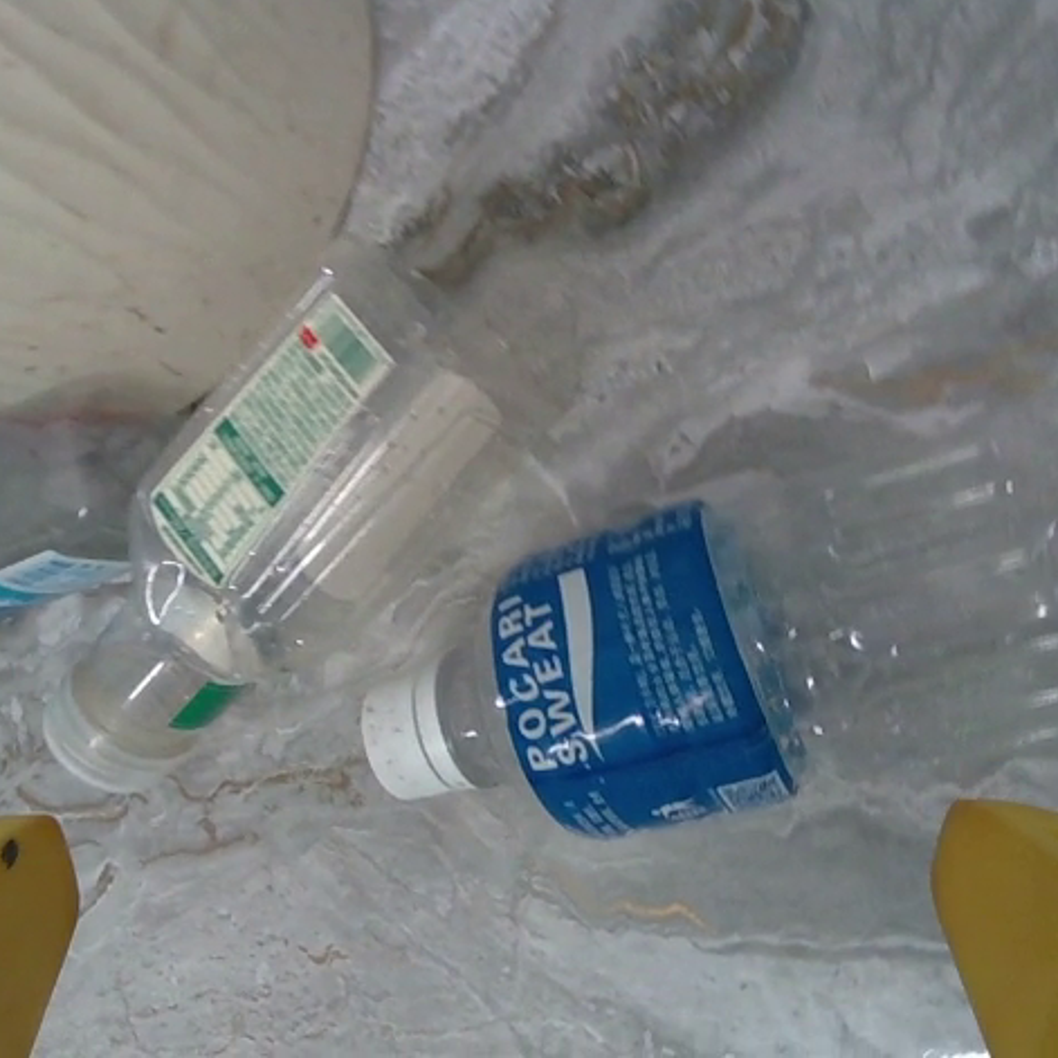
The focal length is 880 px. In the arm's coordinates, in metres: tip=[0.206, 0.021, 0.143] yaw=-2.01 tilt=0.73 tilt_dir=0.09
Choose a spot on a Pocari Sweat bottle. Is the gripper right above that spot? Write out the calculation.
Pocari Sweat bottle: pixel (650, 666)
Spot straight below the gripper: (670, 776)
Gap right in the picture ≈ -0.001 m
Gap up in the picture ≈ 0.019 m
Picture right, in the arm's axes = (cos(yaw), sin(yaw)) = (cos(-2.01), sin(-2.01)) = (-0.425, -0.905)
Picture up, in the arm's axes = (-sin(yaw), cos(yaw)) = (0.905, -0.425)
Move = gap right × picture right + gap up × picture up = -0.001 × (-0.425, -0.905) + 0.019 × (0.905, -0.425) = (0.018, -0.007) m
Goal = tip + move = (0.206, 0.021) + (0.018, -0.007) = (0.224, 0.014) m
Length of the move = √(0.018² + (-0.007)²) = 0.019 m
Lined up (within 0.02 m)? 0.019 < 0.02, so yes
